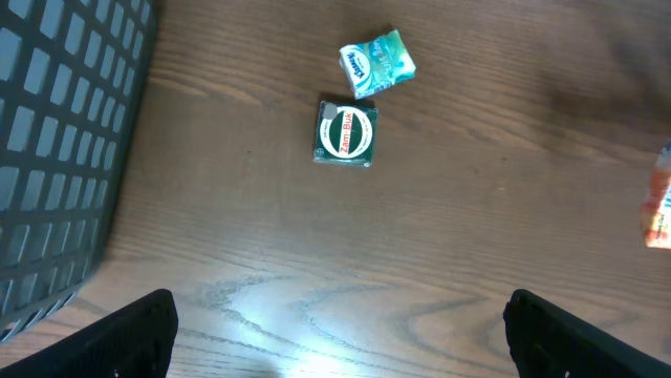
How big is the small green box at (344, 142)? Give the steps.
Physical span ≈ 6.3 cm
Opposite edges: (342, 164), (349, 105)
Span in pixels = sqrt((349 - 342)^2 + (164 - 105)^2) = 59 px
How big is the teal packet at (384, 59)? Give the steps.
Physical span ≈ 7.0 cm
Opposite edges: (347, 75), (407, 50)
Span in pixels = sqrt((407 - 347)^2 + (75 - 50)^2) = 65 px
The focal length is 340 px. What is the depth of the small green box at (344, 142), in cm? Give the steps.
Depth = focal length * physical span / span in pixels = 340 * 6.3 / 59 = 36.3 cm
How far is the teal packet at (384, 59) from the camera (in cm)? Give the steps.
Depth = focal length * physical span / span in pixels = 340 * 7.0 / 65 = 36.6 cm
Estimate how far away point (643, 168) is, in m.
0.42
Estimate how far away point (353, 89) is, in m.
0.36
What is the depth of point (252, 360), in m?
0.36
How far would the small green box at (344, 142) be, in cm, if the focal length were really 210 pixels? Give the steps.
Depth = focal length * physical span / span in pixels = 210 * 6.3 / 59 = 22.4 cm
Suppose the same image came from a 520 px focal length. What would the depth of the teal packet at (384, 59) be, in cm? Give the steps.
Depth = focal length * physical span / span in pixels = 520 * 7.0 / 65 = 56.0 cm
